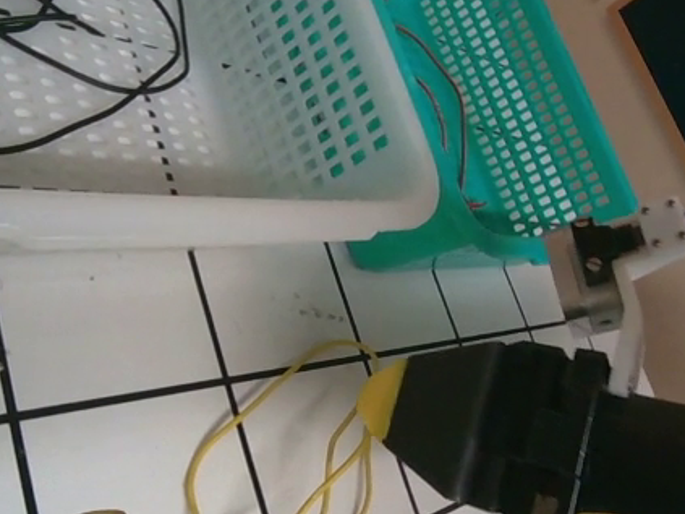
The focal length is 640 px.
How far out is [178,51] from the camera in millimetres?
364

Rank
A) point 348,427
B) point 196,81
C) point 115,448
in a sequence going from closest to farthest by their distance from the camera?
point 115,448, point 348,427, point 196,81

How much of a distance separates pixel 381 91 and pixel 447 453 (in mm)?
184

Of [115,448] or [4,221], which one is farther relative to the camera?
[115,448]

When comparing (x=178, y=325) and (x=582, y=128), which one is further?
(x=582, y=128)

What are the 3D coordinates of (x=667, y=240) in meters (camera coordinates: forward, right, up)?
(0.231, 0.117, 0.006)

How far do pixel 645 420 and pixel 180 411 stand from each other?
19.2 centimetres

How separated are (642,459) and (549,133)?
38.4 centimetres

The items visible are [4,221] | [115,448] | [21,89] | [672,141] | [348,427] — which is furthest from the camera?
[672,141]

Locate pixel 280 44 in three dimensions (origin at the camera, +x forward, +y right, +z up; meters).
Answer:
(0.363, -0.034, 0.116)

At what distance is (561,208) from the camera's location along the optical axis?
52.9 cm

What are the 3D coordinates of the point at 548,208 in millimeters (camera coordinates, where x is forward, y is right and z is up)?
(535, 170, 40)

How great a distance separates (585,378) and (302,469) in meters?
0.16

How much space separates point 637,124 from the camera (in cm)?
72.8

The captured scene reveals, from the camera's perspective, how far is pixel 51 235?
17.4cm

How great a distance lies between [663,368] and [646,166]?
225 millimetres

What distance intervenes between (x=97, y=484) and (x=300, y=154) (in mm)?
193

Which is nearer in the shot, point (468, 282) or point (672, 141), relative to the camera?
point (468, 282)

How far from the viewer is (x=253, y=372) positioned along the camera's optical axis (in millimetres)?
323

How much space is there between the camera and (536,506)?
0.692 ft

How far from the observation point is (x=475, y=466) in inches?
8.68

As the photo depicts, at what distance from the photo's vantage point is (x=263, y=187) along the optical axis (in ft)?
1.19

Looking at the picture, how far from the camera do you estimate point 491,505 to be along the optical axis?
218 mm
